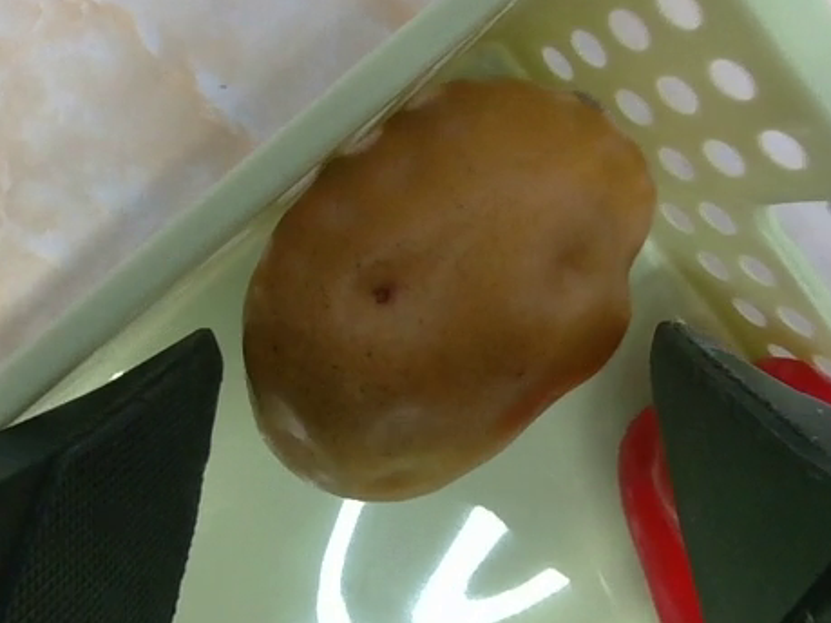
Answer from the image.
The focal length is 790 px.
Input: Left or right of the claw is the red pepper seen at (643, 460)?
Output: right
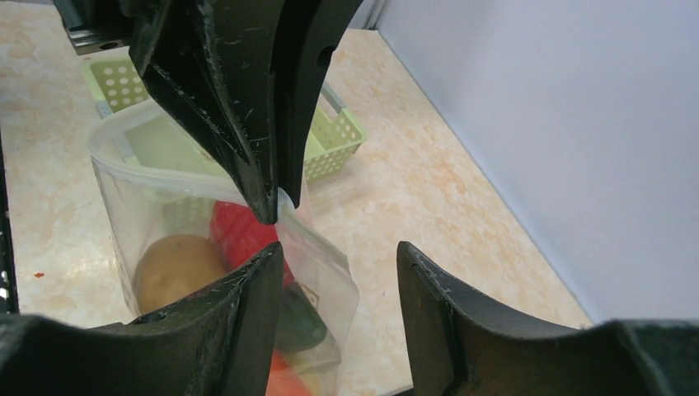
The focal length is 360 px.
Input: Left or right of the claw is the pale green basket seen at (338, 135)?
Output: left
